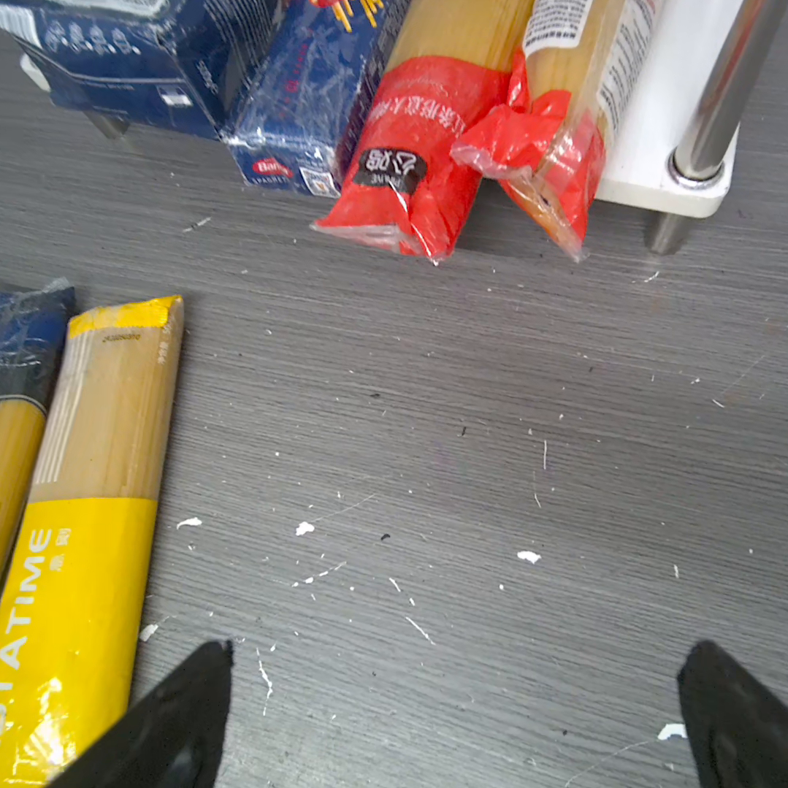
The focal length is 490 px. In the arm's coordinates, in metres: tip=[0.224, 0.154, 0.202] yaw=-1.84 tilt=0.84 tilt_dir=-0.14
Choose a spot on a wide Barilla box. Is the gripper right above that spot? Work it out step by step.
Wide Barilla box: pixel (142, 25)
Where the gripper would land: (507, 610)
Offset right in the image ≈ -0.170 m
Offset up in the image ≈ 0.271 m
Image right, in the arm's axes = (cos(yaw), sin(yaw)) = (cos(-1.84), sin(-1.84)) = (-0.266, -0.964)
Image up, in the arm's axes = (-sin(yaw), cos(yaw)) = (0.964, -0.266)
Move = offset right × image right + offset up × image up = -0.170 × (-0.266, -0.964) + 0.271 × (0.964, -0.266) = (0.306, 0.092) m
Goal = tip + move = (0.224, 0.154) + (0.306, 0.092) = (0.530, 0.246) m
Distance to move = √(0.306² + 0.092²) = 0.320 m
Lined up (within 0.02 m)? 0.320 ≥ 0.02, so no
